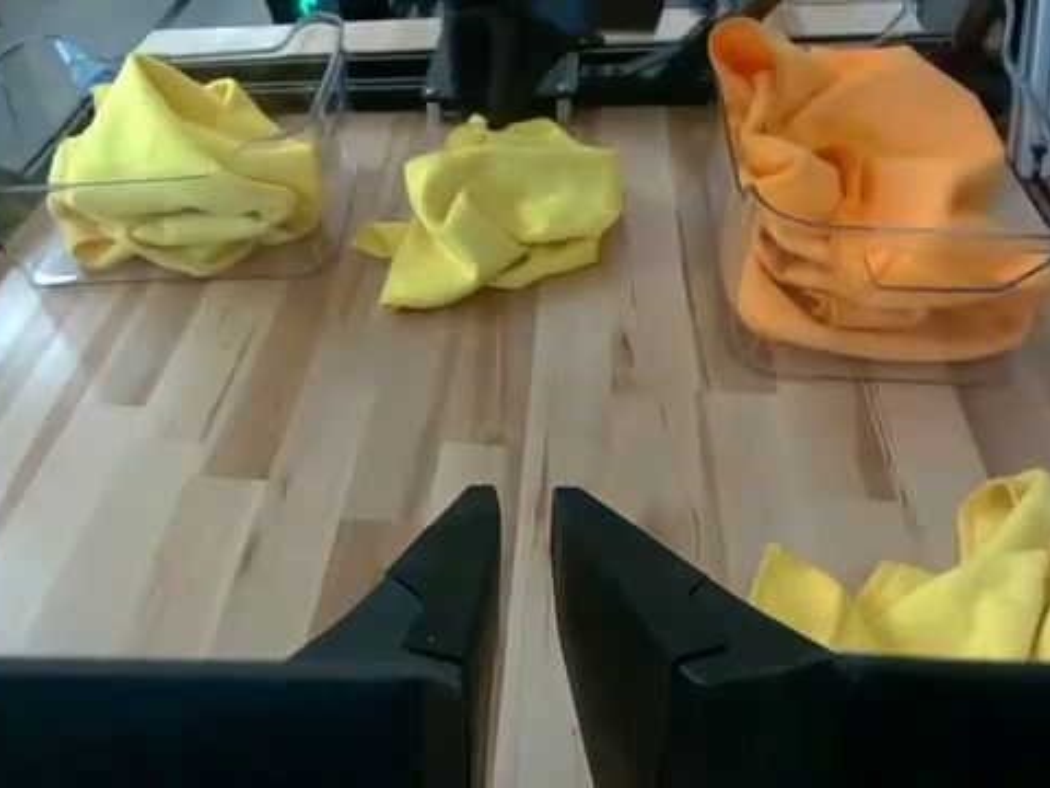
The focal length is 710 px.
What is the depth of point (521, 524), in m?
0.343
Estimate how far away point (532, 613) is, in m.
0.313
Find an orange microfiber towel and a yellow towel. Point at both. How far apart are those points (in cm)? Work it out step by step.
Orange microfiber towel: at (867, 141), depth ≈ 37.4 cm
Yellow towel: at (517, 189), depth ≈ 45.1 cm
Gap across the image ≈ 18.1 cm
Depth gap = 45.1 - 37.4 = 7.7 cm
Straight-line distance = sqrt(gap across the image^2 + depth gap^2) = sqrt(18.1^2 + 7.7^2) = 19.7 cm
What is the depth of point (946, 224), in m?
0.335
